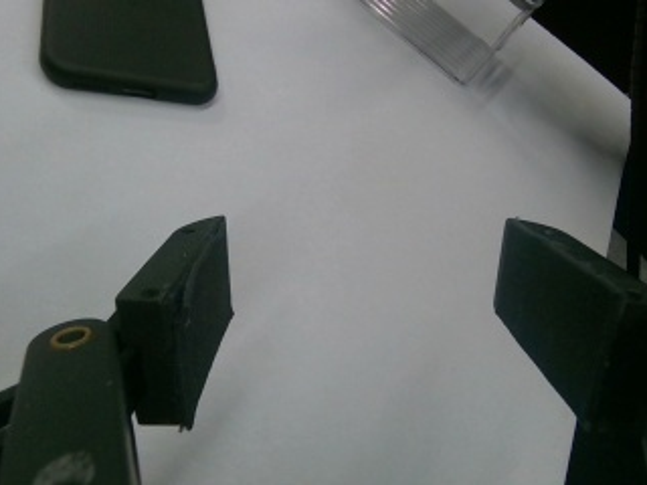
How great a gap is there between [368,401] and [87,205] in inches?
5.36

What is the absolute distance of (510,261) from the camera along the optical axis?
101 mm

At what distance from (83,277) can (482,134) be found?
0.275 meters

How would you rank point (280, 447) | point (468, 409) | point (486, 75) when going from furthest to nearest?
point (486, 75), point (468, 409), point (280, 447)

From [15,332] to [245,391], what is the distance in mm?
78

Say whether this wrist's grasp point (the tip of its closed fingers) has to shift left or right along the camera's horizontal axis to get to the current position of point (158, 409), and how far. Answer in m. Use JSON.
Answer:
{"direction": "left", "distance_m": 0.036}

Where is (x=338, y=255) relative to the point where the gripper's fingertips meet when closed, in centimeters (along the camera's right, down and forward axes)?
(-0.2, 0.4, 9.8)

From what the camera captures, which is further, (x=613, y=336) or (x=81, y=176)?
(x=81, y=176)

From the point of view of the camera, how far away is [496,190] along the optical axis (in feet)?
0.957

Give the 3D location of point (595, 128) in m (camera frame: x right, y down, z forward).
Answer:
(0.252, -0.106, 0.406)

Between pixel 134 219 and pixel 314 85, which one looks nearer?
pixel 134 219

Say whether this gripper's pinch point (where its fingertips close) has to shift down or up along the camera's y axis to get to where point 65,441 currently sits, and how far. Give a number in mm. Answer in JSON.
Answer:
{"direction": "down", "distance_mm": 20}

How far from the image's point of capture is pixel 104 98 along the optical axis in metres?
0.198

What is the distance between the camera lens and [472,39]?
0.392 metres

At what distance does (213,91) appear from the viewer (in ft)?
0.721

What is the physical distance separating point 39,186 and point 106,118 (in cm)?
4.6

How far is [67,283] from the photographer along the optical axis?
153mm

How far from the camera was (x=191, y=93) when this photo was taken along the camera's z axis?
21.3 cm

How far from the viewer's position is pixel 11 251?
0.150m

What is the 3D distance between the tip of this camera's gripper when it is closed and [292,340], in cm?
7.9

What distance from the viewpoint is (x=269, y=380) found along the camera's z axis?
6.52 inches

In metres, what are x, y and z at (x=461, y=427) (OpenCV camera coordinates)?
(0.060, 0.080, 0.190)

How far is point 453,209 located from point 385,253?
67 mm

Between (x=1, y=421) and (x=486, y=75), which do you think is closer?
(x=1, y=421)

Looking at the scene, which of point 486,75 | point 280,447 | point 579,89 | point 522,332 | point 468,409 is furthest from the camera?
point 579,89

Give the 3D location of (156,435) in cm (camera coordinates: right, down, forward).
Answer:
(-5.4, 6.3, 14.1)

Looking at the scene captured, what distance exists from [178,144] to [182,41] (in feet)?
0.203
